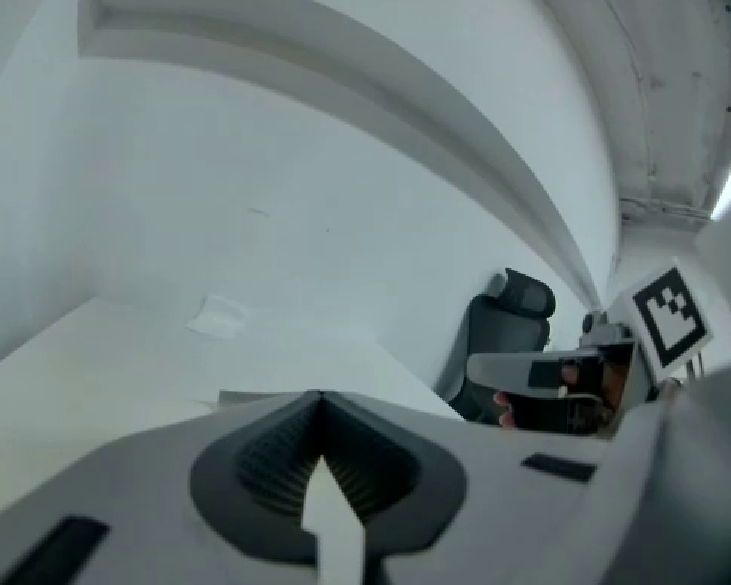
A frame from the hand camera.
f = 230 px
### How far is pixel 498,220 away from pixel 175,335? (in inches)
Straight line: 44.3 inches.

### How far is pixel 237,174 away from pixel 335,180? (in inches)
Straight line: 9.1 inches.

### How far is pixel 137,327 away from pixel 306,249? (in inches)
Straight line: 16.0 inches.

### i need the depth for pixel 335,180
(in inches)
Roughly 20.1 inches from the viewpoint.

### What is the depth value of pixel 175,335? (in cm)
About 34.8 centimetres from the camera.

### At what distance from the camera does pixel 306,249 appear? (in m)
Approximately 0.528 metres.

